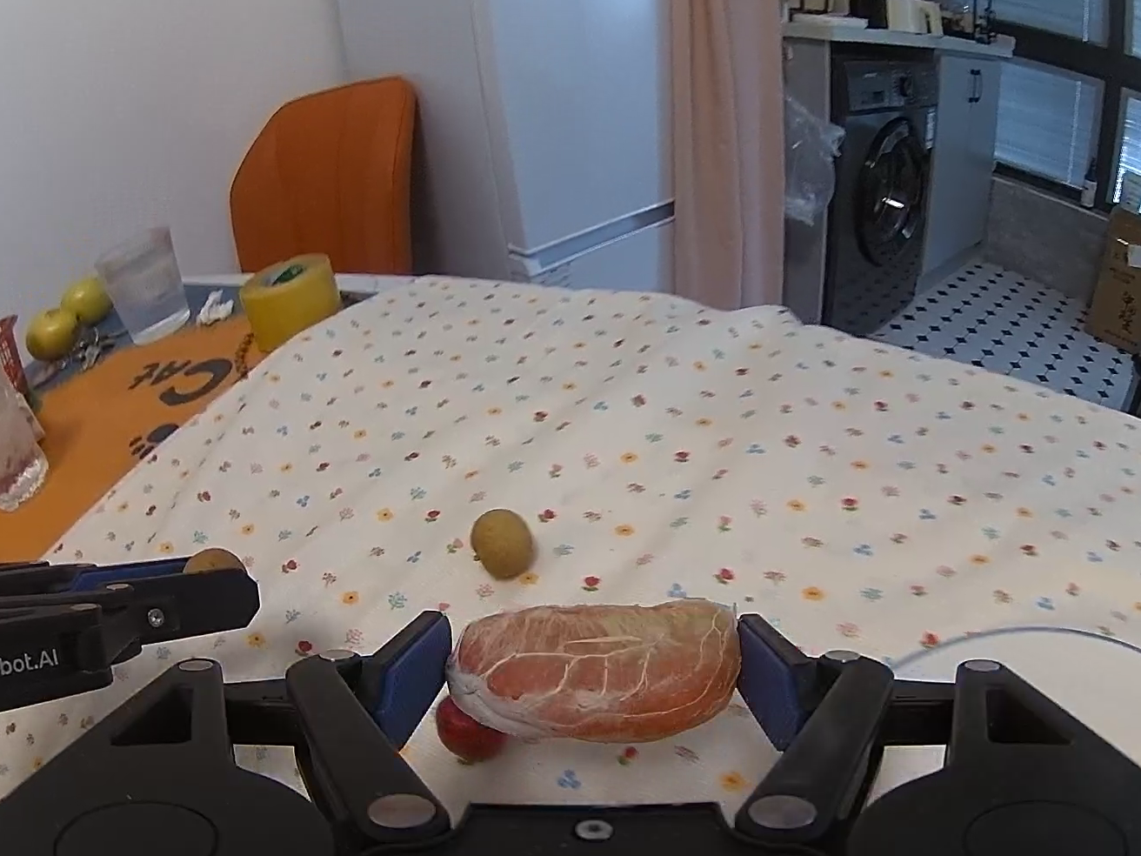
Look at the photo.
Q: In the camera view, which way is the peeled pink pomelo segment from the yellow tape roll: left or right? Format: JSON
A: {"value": "right"}
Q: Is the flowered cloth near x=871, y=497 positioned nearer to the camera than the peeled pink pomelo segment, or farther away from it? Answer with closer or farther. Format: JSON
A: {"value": "farther"}
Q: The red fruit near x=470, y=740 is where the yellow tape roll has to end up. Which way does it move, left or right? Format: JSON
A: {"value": "right"}
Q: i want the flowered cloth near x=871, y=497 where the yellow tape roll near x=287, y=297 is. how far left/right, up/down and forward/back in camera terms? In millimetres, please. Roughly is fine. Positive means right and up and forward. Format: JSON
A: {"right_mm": -358, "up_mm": 143, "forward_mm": 158}
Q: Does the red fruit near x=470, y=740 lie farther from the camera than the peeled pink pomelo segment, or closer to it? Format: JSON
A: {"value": "farther"}
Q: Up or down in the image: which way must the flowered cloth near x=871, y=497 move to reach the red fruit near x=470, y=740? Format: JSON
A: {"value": "down"}
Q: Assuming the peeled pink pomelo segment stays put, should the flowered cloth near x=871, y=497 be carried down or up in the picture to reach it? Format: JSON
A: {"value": "down"}
